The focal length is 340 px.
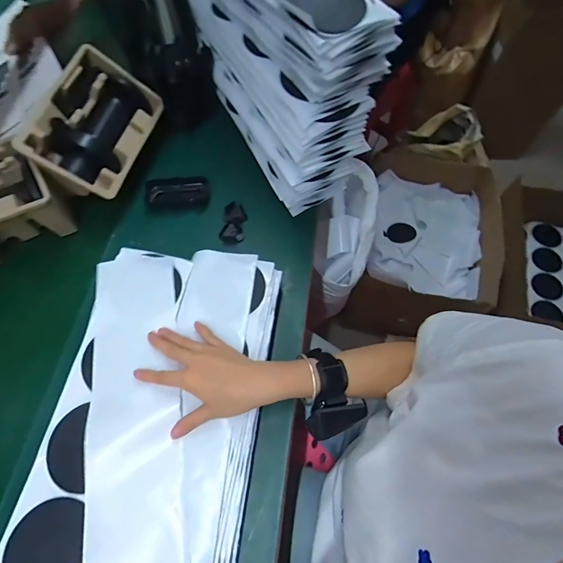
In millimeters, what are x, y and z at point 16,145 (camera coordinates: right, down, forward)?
(-379, -194, 489)

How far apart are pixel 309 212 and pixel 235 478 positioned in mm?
424

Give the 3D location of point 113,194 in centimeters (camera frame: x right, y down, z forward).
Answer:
(-27.0, -13.9, 55.0)

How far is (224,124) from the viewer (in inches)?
26.42

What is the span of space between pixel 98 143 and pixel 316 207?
381mm

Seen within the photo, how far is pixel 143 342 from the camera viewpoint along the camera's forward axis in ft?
1.452

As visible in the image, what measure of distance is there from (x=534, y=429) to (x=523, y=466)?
0.022 meters

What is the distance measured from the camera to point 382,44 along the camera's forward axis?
39.7 cm

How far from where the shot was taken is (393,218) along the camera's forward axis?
47.09 inches

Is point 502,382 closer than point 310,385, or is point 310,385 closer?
point 502,382

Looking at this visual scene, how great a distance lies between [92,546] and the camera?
0.354m

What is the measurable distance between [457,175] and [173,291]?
1116 mm

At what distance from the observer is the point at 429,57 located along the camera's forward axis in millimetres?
1237

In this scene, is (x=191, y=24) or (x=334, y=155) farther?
(x=191, y=24)

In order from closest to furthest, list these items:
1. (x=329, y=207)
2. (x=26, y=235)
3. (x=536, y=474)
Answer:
(x=536, y=474) < (x=26, y=235) < (x=329, y=207)

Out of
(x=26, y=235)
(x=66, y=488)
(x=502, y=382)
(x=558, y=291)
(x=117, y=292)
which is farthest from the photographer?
(x=558, y=291)

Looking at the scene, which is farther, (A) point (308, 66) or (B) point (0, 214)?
(B) point (0, 214)

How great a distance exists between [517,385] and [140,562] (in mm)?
396

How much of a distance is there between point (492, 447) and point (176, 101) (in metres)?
0.705

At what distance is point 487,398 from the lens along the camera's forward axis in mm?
219

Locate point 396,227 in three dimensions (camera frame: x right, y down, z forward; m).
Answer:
(0.402, -0.188, 1.195)

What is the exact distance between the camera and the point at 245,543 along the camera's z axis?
0.408m

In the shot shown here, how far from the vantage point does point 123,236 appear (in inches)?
22.88
